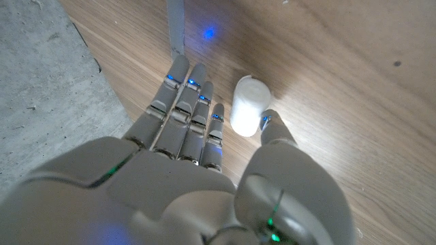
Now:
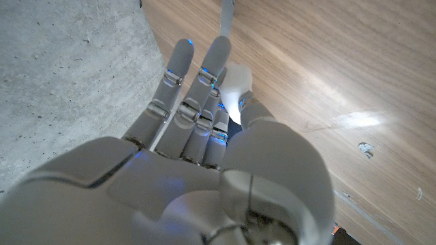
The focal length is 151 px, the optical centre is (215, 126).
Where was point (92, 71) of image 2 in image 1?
[37, 136]
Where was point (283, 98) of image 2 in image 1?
[239, 154]
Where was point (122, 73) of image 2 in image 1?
[76, 131]
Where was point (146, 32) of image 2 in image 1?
[107, 90]
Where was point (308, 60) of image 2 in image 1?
hidden
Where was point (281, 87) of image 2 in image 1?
[235, 146]
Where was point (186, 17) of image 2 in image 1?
[144, 86]
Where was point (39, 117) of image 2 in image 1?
out of view
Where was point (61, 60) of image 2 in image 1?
out of view
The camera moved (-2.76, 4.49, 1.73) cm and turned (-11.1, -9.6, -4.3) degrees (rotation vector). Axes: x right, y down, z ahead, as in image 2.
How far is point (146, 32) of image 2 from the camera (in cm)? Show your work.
In image 1: (107, 90)
Lens distortion: small, but non-square pixels can throw off triangulation
Depth ≈ 40.3 cm
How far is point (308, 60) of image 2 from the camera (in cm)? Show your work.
In image 1: hidden, so can't triangulate
Depth ≈ 18.3 cm
